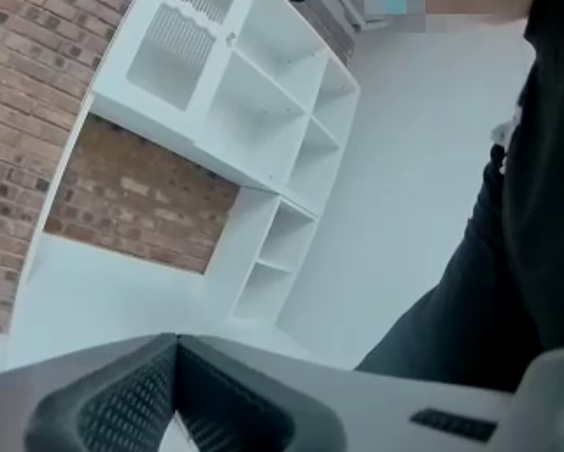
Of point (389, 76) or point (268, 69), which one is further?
point (389, 76)

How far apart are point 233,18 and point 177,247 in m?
0.874

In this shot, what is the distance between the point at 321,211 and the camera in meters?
1.219

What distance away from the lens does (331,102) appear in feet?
4.278

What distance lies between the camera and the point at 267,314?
1.196 m

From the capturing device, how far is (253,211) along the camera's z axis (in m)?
1.032

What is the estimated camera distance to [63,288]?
0.535 metres

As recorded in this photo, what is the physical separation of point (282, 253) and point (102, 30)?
1.166 meters

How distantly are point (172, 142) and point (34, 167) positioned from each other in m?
0.472

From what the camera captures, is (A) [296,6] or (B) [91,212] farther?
(A) [296,6]

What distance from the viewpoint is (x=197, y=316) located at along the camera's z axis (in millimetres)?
1013

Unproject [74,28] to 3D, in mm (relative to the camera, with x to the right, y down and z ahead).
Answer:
(-613, -664, 542)

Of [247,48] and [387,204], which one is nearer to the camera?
[247,48]

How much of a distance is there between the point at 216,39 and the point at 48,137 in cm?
61.3

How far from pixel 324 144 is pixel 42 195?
1164mm

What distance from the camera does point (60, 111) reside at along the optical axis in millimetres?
588

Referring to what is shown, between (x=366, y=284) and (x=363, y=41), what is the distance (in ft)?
5.207

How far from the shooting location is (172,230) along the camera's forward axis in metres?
1.009

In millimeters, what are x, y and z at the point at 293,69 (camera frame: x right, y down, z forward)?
(87, -674, 1090)

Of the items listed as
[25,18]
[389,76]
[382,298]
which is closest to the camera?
[25,18]

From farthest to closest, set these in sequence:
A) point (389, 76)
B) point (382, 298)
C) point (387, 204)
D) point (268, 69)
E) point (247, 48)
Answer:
point (389, 76) > point (387, 204) > point (382, 298) > point (268, 69) > point (247, 48)

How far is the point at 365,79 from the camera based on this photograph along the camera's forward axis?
1627 millimetres

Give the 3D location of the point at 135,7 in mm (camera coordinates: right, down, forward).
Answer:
(-300, -530, 445)
